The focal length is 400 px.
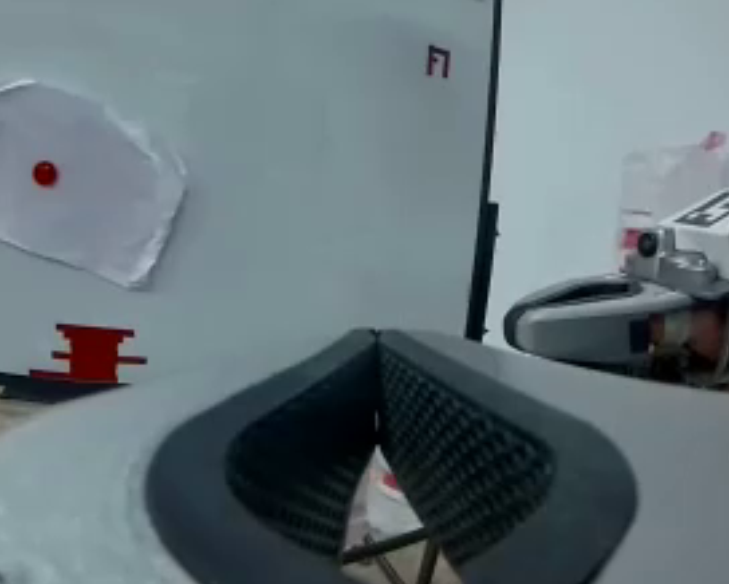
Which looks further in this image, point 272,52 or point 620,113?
point 620,113

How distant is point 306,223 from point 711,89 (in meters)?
1.179

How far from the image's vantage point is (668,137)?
0.976 meters

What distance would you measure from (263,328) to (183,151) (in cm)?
28.5

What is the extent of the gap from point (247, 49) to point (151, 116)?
0.549ft

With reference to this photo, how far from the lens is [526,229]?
1480 mm

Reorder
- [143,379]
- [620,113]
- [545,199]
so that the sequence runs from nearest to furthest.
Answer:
[143,379], [620,113], [545,199]

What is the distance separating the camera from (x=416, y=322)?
2.479 ft

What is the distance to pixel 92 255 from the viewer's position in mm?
491

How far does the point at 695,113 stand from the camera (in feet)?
2.920

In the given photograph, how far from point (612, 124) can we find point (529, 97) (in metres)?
0.392

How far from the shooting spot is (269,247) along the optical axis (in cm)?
59.6

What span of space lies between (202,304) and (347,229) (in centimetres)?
24.4

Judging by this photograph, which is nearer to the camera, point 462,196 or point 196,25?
point 196,25

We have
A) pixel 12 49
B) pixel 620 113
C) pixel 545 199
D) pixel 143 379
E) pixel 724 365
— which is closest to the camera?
pixel 724 365

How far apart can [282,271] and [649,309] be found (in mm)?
498

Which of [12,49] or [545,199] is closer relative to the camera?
[12,49]

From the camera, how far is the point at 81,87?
0.417 m

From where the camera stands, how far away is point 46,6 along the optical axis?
1.179ft

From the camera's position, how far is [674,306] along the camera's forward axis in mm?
200

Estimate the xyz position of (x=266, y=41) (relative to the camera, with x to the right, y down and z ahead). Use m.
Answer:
(-0.149, -0.351, 0.496)

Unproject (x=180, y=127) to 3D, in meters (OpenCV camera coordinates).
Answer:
(-0.253, -0.207, 0.489)

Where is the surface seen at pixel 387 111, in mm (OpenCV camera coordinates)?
(37, -291, 613)
